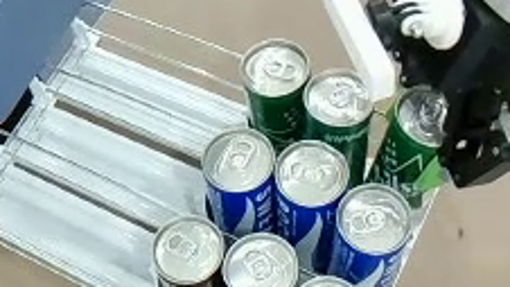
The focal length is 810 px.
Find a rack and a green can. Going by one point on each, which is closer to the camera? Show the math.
Rack: pixel (98, 163), depth ≈ 73.5 cm
Green can: pixel (339, 105), depth ≈ 56.9 cm
Comparison: 56.9 < 73.5
Answer: green can
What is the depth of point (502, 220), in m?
0.661
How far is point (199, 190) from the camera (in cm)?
70.8
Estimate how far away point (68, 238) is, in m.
0.707
